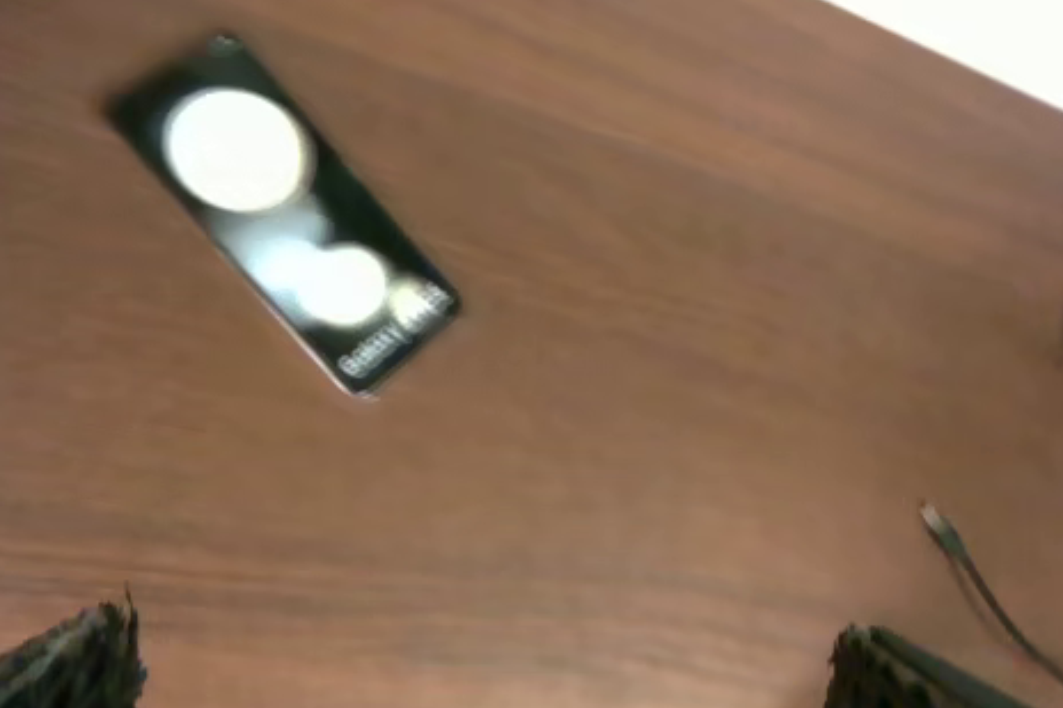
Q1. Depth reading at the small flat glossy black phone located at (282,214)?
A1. 33.2 centimetres.

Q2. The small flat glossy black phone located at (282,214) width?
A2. 7.1 centimetres.

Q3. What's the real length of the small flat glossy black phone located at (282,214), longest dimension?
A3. 17.1 centimetres.

